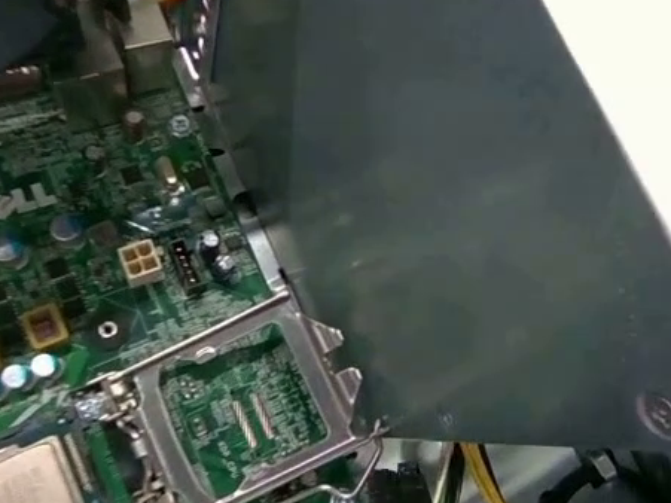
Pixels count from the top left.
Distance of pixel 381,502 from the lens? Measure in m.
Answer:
0.132
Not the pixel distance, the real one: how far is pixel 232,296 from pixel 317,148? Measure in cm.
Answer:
7.0
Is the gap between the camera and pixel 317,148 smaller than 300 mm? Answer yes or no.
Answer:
Yes.
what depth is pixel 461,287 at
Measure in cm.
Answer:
10.3
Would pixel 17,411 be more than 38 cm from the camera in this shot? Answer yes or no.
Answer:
No.
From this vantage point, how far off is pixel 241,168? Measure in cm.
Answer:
20.6
